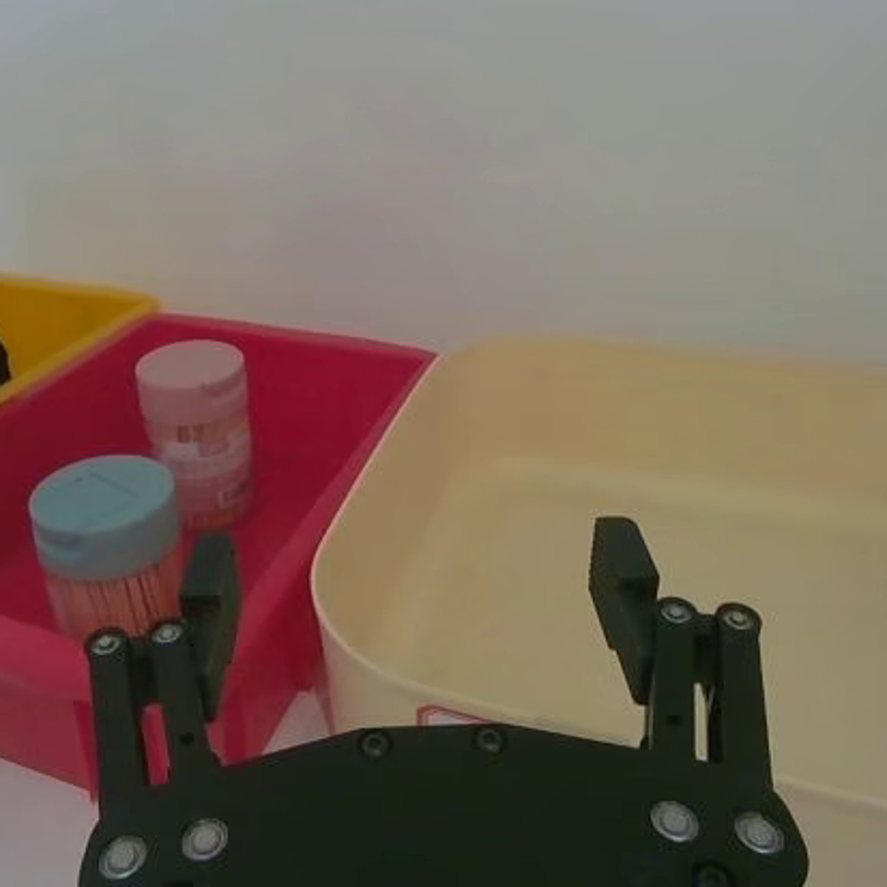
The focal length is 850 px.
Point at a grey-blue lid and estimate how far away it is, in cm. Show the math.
Pixel: (104, 516)
Edges: (33, 528), (175, 507)
Size in pixels = sqrt((175 - 33)^2 + (528 - 507)^2) = 144 px
Real size: about 4.6 cm
Depth = focal length * real size / size in pixels = 850 * 4.6 / 144 = 27.2 cm
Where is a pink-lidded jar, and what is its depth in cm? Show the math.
Pixel: (194, 381)
Edges: (150, 442), (248, 427)
Size in pixels = sqrt((248 - 150)^2 + (442 - 427)^2) = 99 px
Real size: about 4.5 cm
Depth = focal length * real size / size in pixels = 850 * 4.5 / 99 = 38.6 cm
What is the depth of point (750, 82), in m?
0.41
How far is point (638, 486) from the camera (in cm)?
43.9
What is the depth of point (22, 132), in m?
0.57
